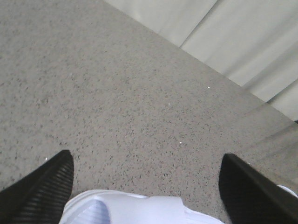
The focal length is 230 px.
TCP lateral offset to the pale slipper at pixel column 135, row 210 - left: 0.5 inches
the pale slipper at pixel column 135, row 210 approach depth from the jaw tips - 2.9 inches
